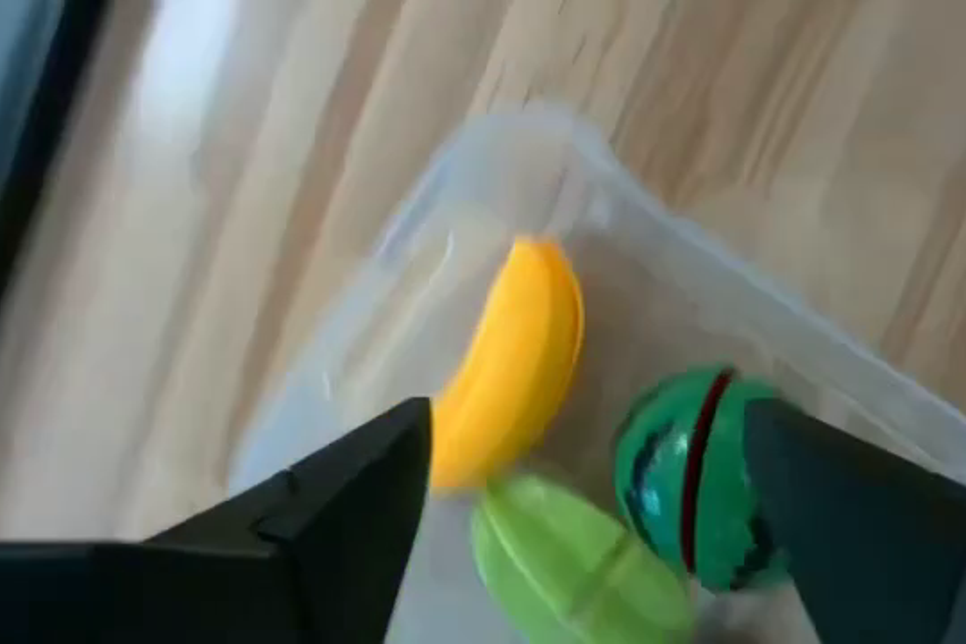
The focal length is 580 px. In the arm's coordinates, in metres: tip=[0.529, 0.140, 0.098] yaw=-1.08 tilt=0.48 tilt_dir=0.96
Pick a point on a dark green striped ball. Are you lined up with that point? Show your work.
Dark green striped ball: at (698, 482)
Spot straight below the gripper: (632, 407)
Error right in the picture ≈ 0.019 m
Error up in the picture ≈ -0.018 m
Picture right, in the arm's axes = (cos(yaw), sin(yaw)) = (cos(-1.08), sin(-1.08)) = (0.471, -0.882)
Picture up, in the arm's axes = (-sin(yaw), cos(yaw)) = (0.882, 0.471)
Move = error right × picture right + error up × picture up = 0.019 × (0.471, -0.882) + (-0.018) × (0.882, 0.471) = (-0.007, -0.025) m
New position = tip + move = (0.529, 0.140) + (-0.007, -0.025) = (0.522, 0.115) m
Distance to move = √((-0.007)² + (-0.025)²) = 0.026 m
Lined up (within 0.02 m)? 0.026 ≥ 0.02, so no
